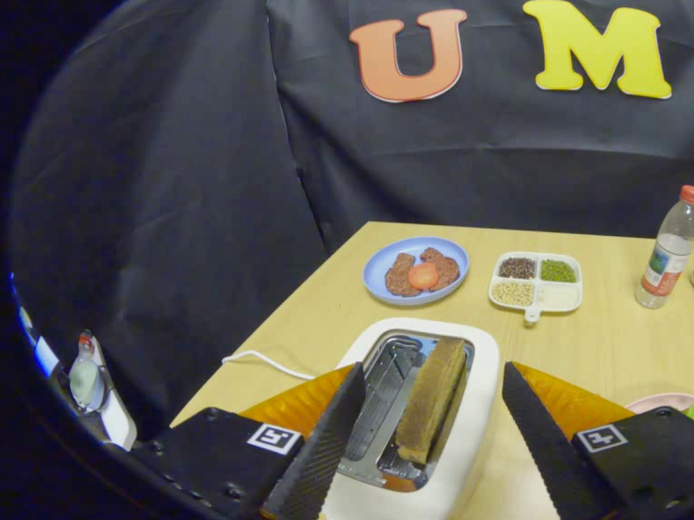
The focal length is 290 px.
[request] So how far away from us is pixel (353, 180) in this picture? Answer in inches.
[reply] 33.8 in.
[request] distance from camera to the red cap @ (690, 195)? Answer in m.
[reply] 0.157 m.
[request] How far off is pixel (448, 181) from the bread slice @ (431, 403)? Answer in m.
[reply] 0.700 m.
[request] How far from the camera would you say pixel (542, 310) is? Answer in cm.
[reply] 34.8 cm.
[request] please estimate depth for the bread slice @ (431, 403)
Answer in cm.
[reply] 12.4 cm.
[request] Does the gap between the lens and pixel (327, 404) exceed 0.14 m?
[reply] No.
